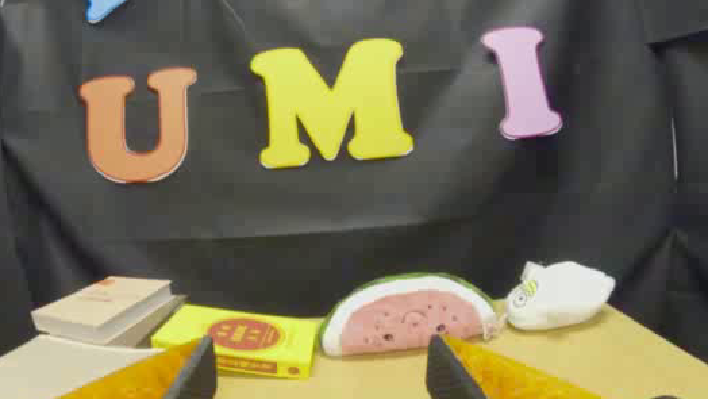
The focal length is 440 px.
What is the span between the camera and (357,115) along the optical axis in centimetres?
97.3

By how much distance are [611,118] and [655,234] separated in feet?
1.240

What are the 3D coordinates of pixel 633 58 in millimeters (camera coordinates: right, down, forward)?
(739, -389, 908)

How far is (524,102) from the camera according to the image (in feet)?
3.099

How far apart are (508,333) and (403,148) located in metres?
0.515

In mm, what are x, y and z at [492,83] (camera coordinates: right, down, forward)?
(328, -303, 950)

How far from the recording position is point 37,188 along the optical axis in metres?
0.950

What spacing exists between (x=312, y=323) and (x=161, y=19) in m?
0.953

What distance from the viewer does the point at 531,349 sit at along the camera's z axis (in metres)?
0.623

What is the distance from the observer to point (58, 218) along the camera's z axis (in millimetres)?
961

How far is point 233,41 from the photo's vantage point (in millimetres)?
980

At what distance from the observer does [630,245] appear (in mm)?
964

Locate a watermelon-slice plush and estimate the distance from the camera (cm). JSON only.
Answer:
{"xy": [407, 315], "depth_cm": 67.2}

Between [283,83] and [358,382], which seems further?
[283,83]

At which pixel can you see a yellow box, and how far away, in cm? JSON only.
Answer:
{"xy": [245, 340], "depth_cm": 67.2}

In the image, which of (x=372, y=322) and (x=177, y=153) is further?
(x=177, y=153)

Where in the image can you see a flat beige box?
(30, 380)

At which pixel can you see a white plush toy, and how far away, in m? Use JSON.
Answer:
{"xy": [561, 295], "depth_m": 0.654}

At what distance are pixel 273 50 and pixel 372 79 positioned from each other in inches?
9.95

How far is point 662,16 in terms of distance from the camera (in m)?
0.821
